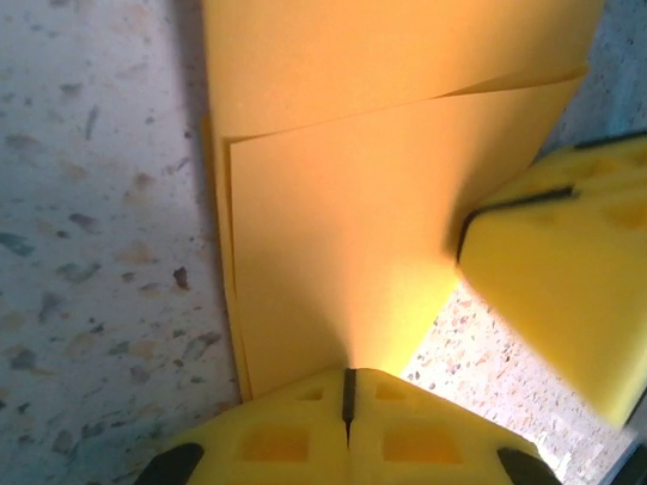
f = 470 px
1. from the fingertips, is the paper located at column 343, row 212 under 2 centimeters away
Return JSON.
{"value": false}
